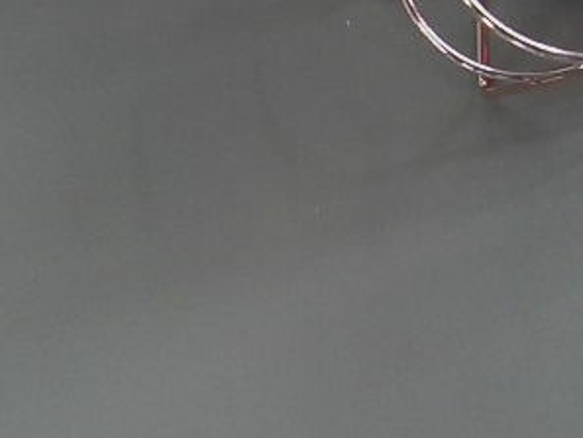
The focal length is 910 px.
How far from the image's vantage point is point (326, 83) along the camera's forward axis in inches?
14.05

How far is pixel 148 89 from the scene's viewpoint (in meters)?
0.354

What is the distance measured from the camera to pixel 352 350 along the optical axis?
1.191 ft

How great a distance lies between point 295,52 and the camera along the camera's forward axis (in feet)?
1.167

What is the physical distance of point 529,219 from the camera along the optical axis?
1.192ft

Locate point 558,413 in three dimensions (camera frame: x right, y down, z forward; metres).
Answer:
(0.102, 0.074, 0.368)

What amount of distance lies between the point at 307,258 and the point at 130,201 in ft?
0.238

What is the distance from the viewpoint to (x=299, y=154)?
0.358 m

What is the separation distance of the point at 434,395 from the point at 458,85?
0.395 ft

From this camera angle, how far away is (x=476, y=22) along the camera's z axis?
0.358 meters

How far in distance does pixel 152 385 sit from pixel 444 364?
11.3 centimetres

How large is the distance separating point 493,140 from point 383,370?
0.099 metres

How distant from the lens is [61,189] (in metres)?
0.355

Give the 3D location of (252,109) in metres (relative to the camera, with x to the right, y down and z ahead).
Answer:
(-0.015, -0.043, 0.356)

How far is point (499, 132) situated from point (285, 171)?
3.33 inches

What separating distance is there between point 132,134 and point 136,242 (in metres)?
0.042

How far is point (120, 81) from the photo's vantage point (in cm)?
35.3

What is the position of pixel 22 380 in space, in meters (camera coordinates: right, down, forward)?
(-0.105, 0.063, 0.358)
